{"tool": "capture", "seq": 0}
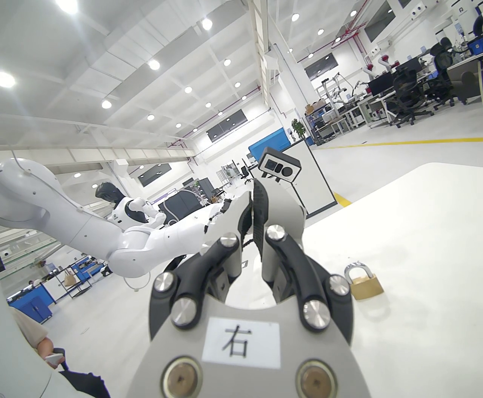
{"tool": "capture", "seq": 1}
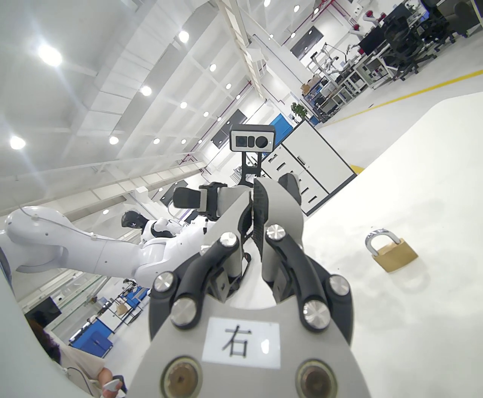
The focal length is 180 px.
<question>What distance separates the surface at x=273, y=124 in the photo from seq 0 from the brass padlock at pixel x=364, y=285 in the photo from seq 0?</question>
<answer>22.5 ft.</answer>
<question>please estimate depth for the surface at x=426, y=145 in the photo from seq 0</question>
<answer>7.2 ft.</answer>
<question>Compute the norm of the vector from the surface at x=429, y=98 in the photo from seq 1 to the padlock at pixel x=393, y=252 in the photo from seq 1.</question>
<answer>9.7 ft.</answer>
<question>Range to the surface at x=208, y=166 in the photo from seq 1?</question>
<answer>22.2 ft.</answer>
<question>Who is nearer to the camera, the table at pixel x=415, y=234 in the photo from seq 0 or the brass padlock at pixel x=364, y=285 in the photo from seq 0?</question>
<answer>The brass padlock.</answer>
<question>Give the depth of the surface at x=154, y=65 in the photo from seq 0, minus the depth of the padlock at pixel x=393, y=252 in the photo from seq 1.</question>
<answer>11.2 ft.</answer>
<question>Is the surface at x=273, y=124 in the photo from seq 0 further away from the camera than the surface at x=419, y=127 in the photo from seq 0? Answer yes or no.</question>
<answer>Yes.</answer>
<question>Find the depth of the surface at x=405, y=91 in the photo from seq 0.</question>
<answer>11.8 ft.</answer>
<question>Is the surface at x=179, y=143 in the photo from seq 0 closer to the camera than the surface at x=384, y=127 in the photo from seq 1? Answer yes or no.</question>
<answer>No.</answer>
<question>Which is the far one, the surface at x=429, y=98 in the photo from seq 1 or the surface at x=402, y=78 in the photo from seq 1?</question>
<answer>The surface at x=402, y=78 in the photo from seq 1.</answer>
